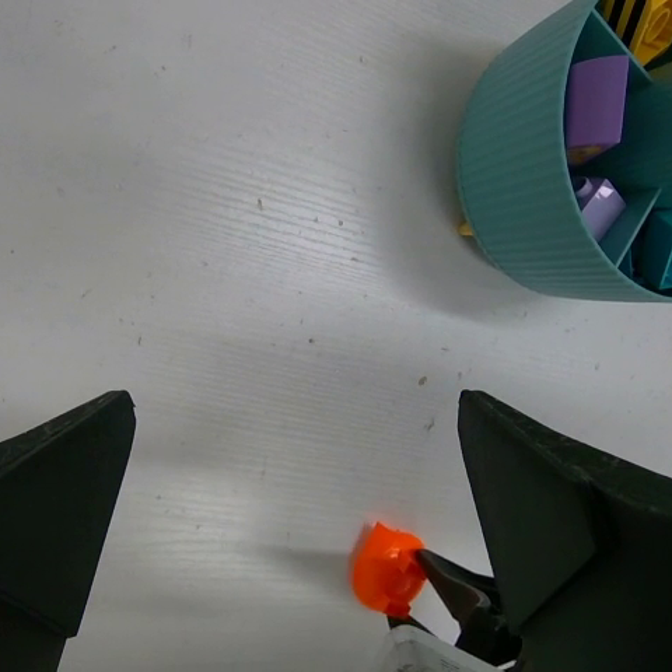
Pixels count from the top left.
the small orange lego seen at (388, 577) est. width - 0.04 metres.
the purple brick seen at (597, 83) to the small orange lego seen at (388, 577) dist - 0.25 metres.
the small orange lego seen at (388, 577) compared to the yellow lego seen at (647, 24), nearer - The yellow lego.
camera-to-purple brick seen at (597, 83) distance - 0.20 metres.
